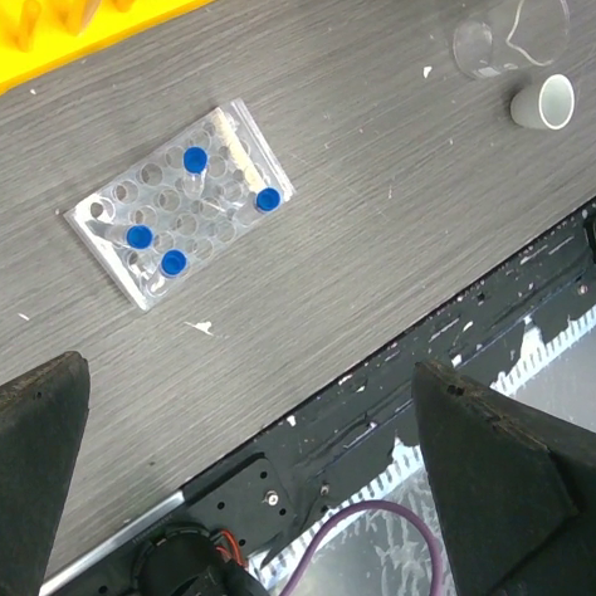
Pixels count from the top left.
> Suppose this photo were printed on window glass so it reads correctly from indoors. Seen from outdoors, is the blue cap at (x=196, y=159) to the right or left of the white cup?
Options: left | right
right
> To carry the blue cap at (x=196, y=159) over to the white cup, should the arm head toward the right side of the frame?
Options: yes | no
yes
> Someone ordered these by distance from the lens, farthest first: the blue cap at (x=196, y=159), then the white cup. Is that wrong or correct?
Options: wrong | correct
wrong
